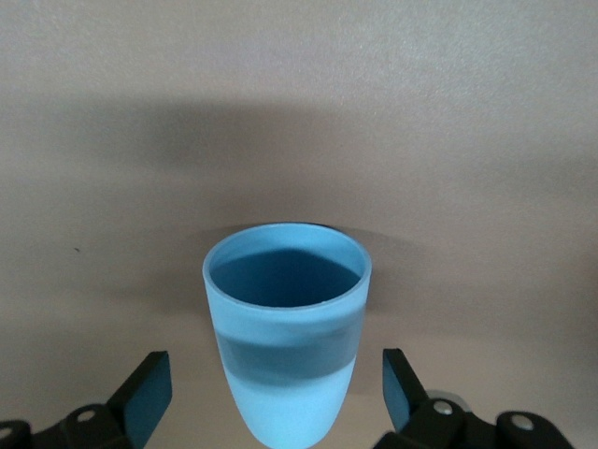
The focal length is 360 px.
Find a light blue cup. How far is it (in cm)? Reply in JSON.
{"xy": [287, 284], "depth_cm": 21.8}
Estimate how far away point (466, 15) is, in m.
0.164
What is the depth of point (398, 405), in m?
0.125
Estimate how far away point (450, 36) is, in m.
0.167
